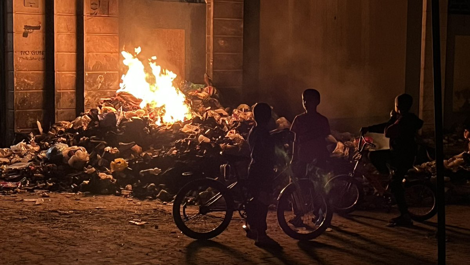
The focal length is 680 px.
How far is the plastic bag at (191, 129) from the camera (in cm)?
1240.6
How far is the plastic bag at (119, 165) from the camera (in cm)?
1100.8
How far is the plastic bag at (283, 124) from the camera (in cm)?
1366.4
